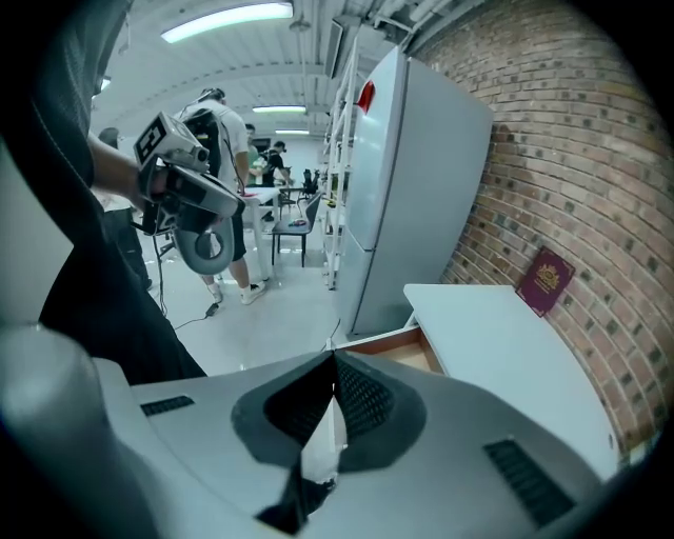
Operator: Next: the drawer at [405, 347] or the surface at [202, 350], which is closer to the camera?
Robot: the drawer at [405, 347]
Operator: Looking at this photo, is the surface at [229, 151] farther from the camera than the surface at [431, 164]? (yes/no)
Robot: yes
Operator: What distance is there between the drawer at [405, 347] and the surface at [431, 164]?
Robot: 706mm
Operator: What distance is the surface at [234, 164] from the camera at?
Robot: 722mm
